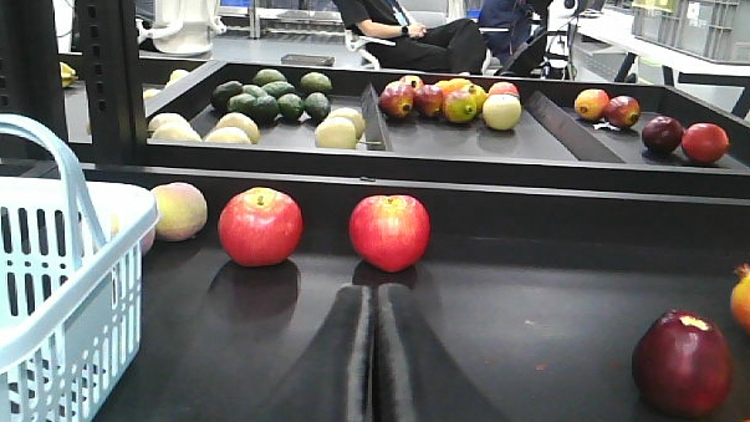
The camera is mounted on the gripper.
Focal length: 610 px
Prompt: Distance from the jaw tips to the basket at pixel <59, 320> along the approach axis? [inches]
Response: Approximately 8.6 in

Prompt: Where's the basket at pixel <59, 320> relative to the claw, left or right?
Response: Left

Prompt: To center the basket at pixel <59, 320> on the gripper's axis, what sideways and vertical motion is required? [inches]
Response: Left 7.4 in; down 5.7 in

